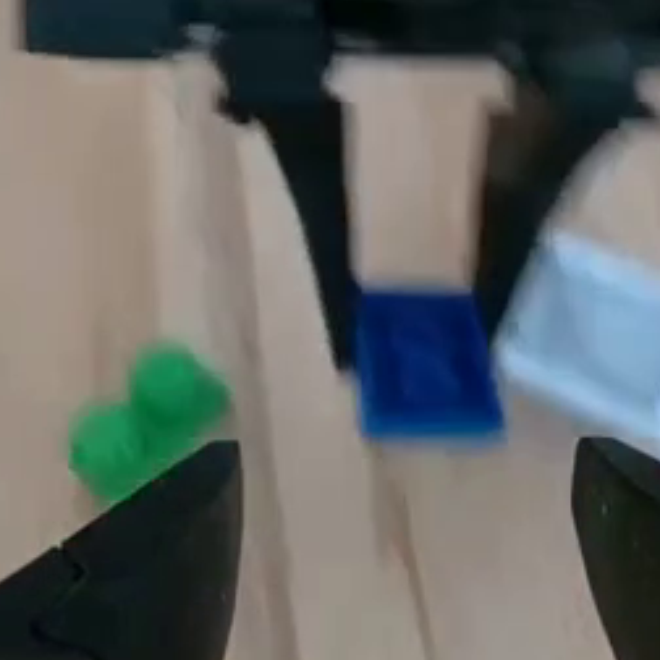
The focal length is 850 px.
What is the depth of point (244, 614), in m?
0.31
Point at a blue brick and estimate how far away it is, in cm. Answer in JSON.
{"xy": [420, 344], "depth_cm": 22.5}
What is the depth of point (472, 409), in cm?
21.2
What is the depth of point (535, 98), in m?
0.21
